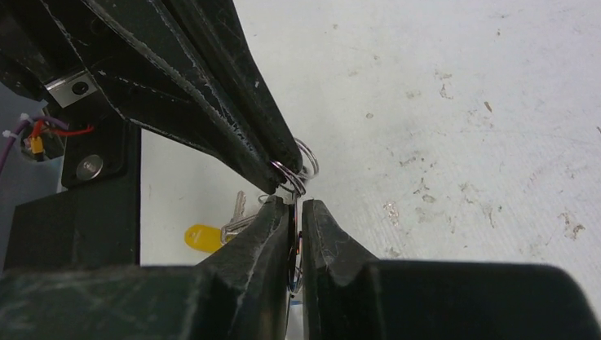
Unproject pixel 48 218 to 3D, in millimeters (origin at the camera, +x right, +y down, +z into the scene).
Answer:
(-253, 49, 354)

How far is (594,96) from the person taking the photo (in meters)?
0.31

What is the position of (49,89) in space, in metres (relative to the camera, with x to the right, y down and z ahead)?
(-0.097, -0.031, 0.135)

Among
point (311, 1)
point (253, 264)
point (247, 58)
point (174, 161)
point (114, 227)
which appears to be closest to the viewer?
point (253, 264)

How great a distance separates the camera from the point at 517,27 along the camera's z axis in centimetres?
36.5

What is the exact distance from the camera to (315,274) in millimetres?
77

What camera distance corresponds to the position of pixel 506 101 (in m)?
0.33

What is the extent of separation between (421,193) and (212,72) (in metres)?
0.24

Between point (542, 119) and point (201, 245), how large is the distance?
324 millimetres

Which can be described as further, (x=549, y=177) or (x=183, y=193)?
(x=183, y=193)

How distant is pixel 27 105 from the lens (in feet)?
1.45

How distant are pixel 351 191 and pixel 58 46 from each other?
0.24m

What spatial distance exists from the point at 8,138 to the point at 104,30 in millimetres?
405

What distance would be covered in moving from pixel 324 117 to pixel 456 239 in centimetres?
16.5

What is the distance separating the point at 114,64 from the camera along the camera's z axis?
0.13 metres

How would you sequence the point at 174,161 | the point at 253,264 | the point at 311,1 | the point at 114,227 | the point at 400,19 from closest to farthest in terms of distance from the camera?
the point at 253,264 → the point at 114,227 → the point at 174,161 → the point at 400,19 → the point at 311,1

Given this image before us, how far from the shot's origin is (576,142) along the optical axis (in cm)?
29.7

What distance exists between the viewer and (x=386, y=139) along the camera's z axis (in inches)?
13.02

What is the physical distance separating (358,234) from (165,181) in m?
0.20

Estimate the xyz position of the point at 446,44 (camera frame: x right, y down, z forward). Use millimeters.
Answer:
(155, -133, 371)

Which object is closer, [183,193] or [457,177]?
[457,177]

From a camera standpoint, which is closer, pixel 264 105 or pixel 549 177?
pixel 264 105

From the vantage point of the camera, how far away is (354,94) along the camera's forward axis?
14.25 inches
